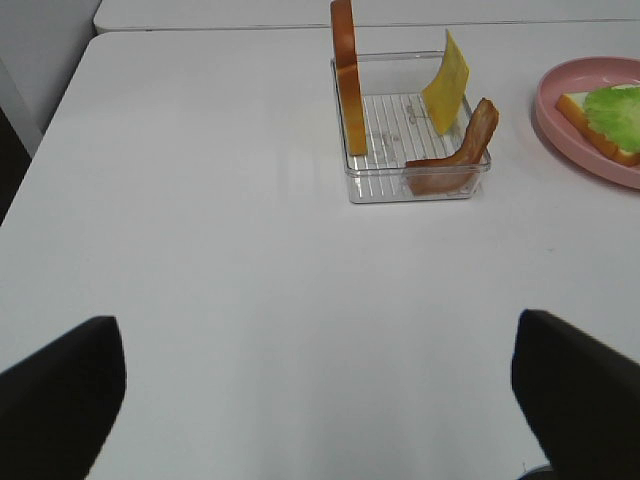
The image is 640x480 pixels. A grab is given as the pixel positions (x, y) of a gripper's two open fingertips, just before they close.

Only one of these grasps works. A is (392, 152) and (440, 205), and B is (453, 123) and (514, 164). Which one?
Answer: A

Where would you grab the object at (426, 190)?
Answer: [[399, 157], [430, 198]]

